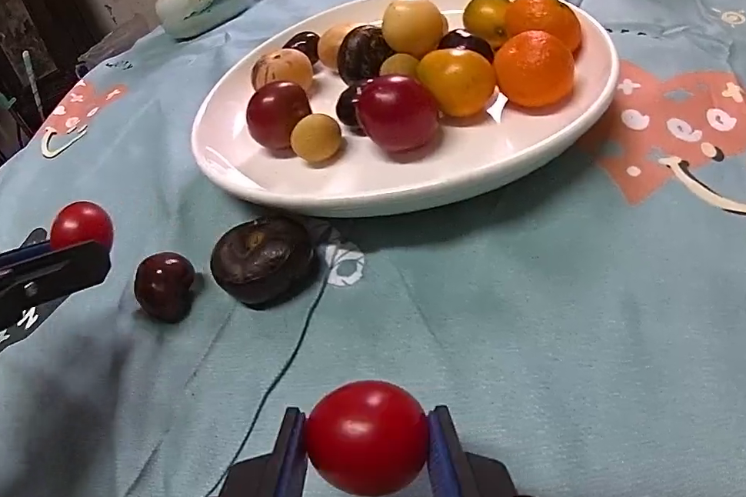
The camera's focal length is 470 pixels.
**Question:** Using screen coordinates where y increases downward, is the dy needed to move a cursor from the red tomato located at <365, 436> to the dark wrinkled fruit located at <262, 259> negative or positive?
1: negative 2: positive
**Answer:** 1: negative

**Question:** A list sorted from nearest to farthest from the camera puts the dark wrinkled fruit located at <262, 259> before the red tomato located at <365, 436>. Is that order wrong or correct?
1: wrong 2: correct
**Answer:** 1: wrong

